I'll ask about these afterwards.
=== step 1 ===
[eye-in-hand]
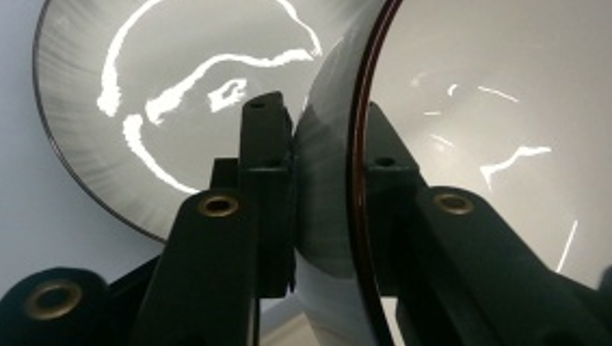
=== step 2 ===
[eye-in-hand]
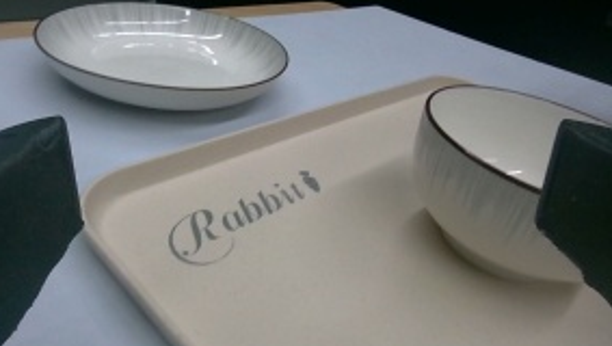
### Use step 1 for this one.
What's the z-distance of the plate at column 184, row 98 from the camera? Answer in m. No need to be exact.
0.23

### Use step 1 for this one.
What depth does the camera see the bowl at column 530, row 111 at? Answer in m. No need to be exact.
0.15

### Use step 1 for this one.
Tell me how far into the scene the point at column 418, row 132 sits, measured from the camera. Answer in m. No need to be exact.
0.15

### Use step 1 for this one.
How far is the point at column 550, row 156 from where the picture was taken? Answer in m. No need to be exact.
0.16

